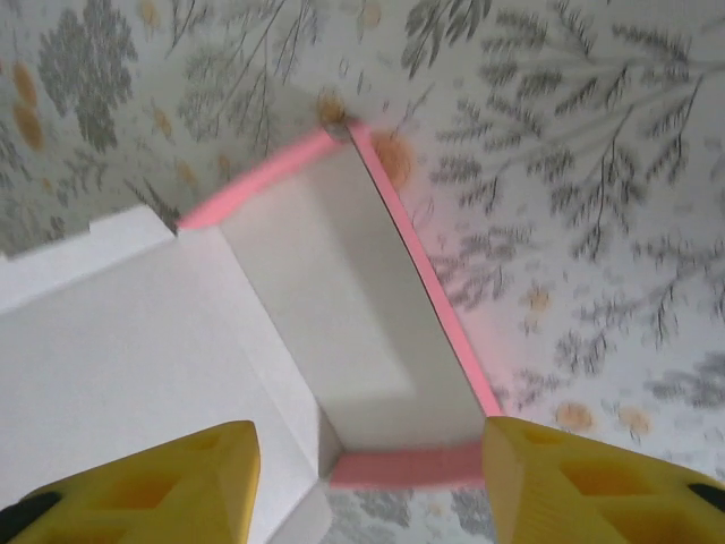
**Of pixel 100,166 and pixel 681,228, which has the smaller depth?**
Checking pixel 100,166 against pixel 681,228, the one with less depth is pixel 681,228.

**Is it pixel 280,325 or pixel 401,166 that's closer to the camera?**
Between pixel 280,325 and pixel 401,166, the lens is nearest to pixel 401,166.

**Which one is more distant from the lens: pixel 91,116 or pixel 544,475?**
Between pixel 91,116 and pixel 544,475, the object deeper in the scene is pixel 91,116.

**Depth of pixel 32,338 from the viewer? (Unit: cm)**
Relative to the camera, pixel 32,338 sits at a depth of 21.4 centimeters.

